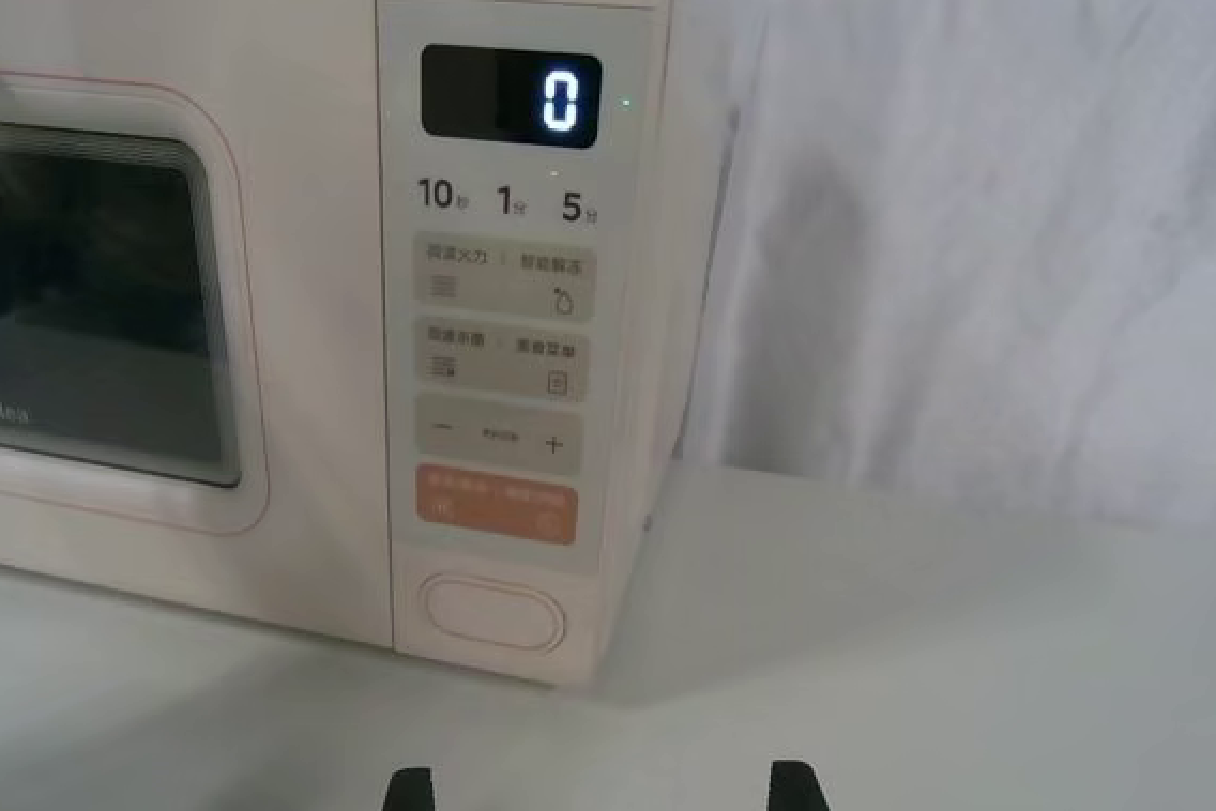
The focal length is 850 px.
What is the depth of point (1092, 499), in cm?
59.2
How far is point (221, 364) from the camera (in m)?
0.30
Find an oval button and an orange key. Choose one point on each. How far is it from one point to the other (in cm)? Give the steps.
Oval button: at (497, 615), depth ≈ 32.0 cm
Orange key: at (497, 508), depth ≈ 29.8 cm
Gap in the image plane ≈ 4.0 cm
Depth gap = 32.0 − 29.8 = 2.2 cm
Distance = √(gap in the image plane² + depth gap²) = √(4.0² + 2.2²) = 4.6 cm
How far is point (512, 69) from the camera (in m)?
0.23
